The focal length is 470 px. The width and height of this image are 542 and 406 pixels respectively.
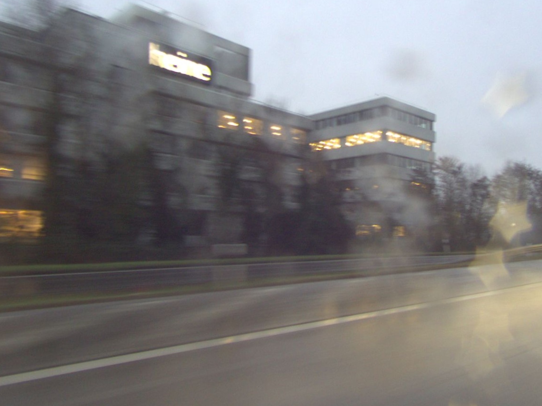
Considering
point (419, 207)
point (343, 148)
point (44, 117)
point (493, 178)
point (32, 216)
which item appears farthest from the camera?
point (343, 148)

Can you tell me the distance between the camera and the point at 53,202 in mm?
27008

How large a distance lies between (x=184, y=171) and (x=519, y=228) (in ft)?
143

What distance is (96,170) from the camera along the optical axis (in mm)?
31724

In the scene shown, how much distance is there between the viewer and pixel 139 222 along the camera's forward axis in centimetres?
3026

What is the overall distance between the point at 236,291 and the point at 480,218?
49.3 m

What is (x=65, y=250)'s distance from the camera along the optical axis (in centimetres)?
2253

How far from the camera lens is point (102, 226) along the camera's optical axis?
27336mm

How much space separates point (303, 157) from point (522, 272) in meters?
21.9

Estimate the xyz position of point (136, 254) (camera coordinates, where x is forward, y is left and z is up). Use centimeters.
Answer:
(2639, 740, -276)

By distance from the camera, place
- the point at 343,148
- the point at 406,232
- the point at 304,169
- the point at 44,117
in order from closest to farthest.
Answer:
the point at 44,117, the point at 304,169, the point at 406,232, the point at 343,148

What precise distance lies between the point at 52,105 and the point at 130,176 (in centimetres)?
501

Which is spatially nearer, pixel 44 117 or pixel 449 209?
pixel 44 117

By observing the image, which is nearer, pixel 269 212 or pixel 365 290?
pixel 365 290

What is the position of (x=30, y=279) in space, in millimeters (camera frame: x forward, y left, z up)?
(15262, 7525, -2324)

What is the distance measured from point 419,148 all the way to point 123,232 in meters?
57.8

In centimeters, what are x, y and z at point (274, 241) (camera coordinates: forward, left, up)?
(3199, -30, -253)

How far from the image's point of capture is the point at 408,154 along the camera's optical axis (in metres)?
71.1

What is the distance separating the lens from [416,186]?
1812 inches

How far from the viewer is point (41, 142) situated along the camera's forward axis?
24.8 metres

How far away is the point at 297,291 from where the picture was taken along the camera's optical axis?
967 centimetres

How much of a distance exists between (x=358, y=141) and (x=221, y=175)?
44990 mm

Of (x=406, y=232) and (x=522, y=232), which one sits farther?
(x=522, y=232)
